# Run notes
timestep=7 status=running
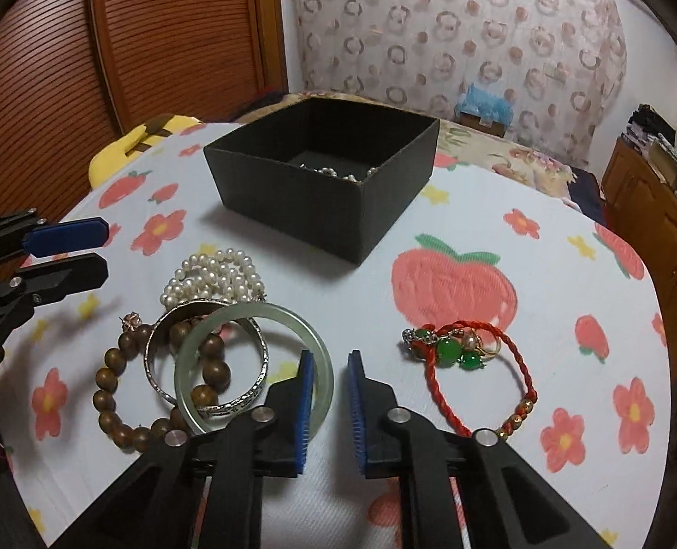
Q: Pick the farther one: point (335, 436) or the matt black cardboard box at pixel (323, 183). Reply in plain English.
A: My answer is the matt black cardboard box at pixel (323, 183).
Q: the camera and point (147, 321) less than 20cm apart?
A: Yes
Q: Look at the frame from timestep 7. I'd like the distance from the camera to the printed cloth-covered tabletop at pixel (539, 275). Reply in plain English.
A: That's 16.0cm.
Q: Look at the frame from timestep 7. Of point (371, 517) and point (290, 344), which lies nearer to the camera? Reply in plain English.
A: It's point (371, 517).
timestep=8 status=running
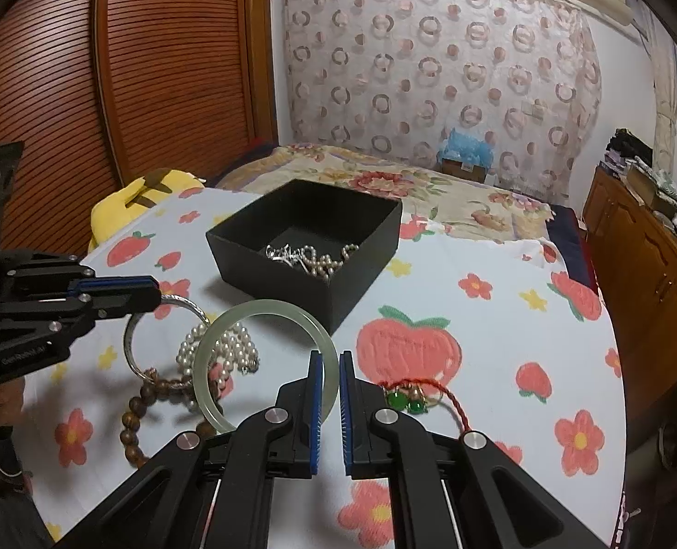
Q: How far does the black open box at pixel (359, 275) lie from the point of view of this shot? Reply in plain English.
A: About 21.6cm.
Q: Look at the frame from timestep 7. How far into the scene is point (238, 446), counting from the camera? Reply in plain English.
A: Looks like 5.9cm.
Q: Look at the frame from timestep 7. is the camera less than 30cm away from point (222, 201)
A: Yes
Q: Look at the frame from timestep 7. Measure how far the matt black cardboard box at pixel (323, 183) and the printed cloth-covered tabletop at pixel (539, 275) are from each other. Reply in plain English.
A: Roughly 15.5cm in a straight line.
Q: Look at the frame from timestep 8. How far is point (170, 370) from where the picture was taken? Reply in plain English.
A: Estimated at 18.4cm.
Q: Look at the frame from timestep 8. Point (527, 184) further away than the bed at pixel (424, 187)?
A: Yes
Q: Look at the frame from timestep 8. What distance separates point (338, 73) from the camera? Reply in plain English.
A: I'd estimate 172.5cm.
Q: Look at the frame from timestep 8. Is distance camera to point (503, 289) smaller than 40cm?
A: Yes
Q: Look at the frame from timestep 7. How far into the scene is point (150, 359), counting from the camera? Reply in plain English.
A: 11.3cm.
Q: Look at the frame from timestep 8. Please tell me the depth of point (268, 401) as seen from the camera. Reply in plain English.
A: Approximately 17.0cm.
